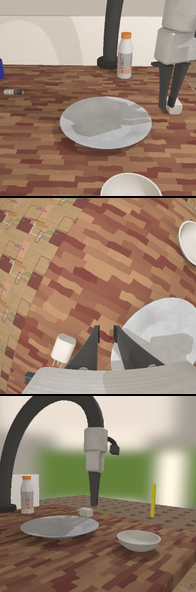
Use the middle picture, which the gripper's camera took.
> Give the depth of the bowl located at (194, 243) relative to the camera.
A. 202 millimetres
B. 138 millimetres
A
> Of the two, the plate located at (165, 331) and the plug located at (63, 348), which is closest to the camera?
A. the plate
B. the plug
B
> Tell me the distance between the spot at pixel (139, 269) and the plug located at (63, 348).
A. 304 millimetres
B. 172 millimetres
B
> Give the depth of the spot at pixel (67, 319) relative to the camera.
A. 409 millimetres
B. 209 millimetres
B
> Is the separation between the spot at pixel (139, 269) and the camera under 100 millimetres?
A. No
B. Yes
A
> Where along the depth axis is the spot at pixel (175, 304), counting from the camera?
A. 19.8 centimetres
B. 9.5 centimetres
A
